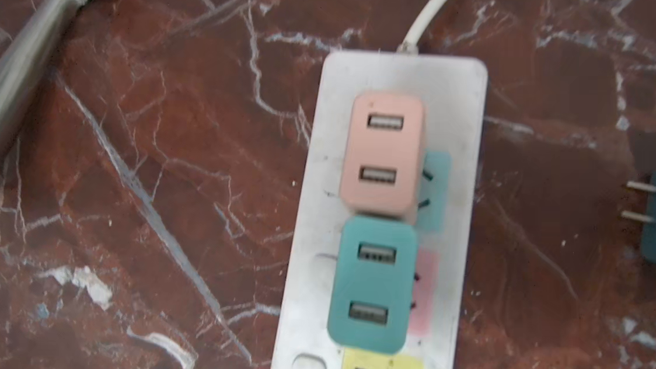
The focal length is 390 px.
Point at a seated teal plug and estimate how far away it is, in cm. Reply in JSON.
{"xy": [374, 281], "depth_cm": 12.9}
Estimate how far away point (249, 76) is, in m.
0.238
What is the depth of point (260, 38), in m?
0.241
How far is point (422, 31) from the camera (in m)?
0.205
